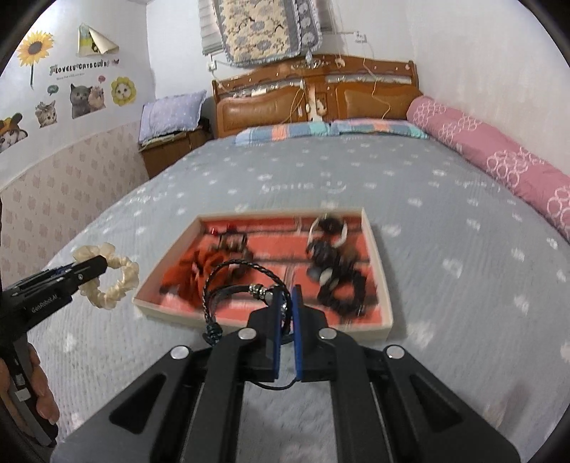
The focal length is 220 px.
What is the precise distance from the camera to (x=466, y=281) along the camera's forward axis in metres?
0.23

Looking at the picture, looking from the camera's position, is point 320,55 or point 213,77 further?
point 213,77

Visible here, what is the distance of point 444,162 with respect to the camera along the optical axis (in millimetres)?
677

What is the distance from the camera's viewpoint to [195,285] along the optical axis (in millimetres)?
265

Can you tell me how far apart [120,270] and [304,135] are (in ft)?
4.01

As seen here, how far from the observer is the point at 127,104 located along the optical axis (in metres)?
1.34

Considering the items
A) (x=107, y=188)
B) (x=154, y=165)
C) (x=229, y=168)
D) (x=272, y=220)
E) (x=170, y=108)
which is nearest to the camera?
(x=272, y=220)

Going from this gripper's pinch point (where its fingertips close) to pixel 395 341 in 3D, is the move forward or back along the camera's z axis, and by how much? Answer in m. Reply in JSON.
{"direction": "forward", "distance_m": 0.069}

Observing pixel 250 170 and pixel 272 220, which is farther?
pixel 250 170

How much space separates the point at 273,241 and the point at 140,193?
0.76 meters

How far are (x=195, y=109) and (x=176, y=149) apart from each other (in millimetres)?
378

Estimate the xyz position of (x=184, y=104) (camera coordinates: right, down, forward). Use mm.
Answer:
(-862, -1103, 1490)

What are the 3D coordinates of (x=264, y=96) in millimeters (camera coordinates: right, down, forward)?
(-172, -1124, 1538)

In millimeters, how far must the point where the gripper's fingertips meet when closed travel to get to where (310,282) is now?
168

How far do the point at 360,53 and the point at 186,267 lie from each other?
199.9 cm

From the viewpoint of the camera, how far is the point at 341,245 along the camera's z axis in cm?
32.8

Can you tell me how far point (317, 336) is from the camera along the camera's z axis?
0.247ft

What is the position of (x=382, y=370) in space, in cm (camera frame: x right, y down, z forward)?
(3.2, 4.5, 5.7)

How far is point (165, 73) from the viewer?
153.6cm

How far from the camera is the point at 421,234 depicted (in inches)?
13.43

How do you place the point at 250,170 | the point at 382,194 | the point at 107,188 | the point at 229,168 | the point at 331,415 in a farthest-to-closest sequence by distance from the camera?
the point at 107,188, the point at 229,168, the point at 250,170, the point at 382,194, the point at 331,415

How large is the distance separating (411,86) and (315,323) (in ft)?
6.69

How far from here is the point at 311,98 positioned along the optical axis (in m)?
1.48

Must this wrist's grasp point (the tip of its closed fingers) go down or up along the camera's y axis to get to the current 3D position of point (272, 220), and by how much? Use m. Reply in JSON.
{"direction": "up", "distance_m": 0.062}

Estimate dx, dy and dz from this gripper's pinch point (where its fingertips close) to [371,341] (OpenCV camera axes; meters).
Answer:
(0.088, 0.075, 0.069)

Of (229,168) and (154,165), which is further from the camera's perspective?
(154,165)

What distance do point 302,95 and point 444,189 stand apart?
1422 mm
